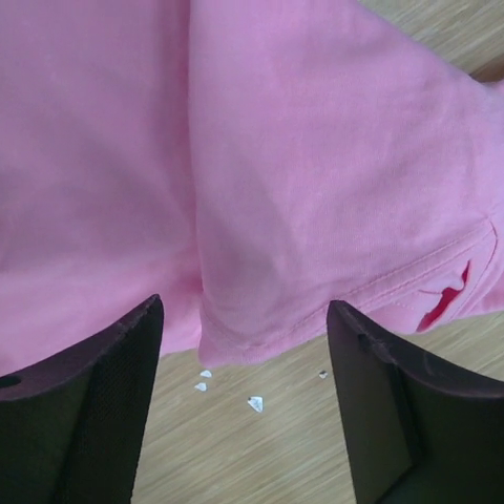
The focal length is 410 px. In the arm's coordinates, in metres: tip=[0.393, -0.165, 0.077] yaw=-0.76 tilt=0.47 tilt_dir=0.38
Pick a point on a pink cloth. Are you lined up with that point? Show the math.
Pink cloth: at (252, 162)
Where the gripper would land: (236, 272)
Gap right in the image ≈ 0.010 m
Gap up in the image ≈ 0.041 m
Image right, in the arm's axes = (cos(yaw), sin(yaw)) = (cos(-0.76), sin(-0.76)) = (0.725, -0.689)
Image up, in the arm's axes = (-sin(yaw), cos(yaw)) = (0.689, 0.725)
Move = gap right * image right + gap up * image up = 0.010 * (0.725, -0.689) + 0.041 * (0.689, 0.725) = (0.035, 0.023) m
New position = tip + move = (0.393, -0.165) + (0.035, 0.023) = (0.428, -0.142) m
Distance to move = sqrt(0.035^2 + 0.023^2) = 0.042 m
Lined up (within 0.02 m)? 0.042 >= 0.02, so no
